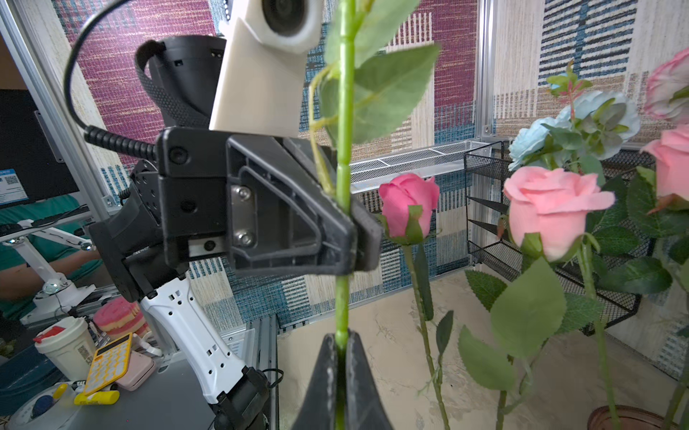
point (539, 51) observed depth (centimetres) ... 55.3
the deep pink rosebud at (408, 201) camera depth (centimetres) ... 20.7
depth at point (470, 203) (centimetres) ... 81.5
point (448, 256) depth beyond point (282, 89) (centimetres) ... 73.4
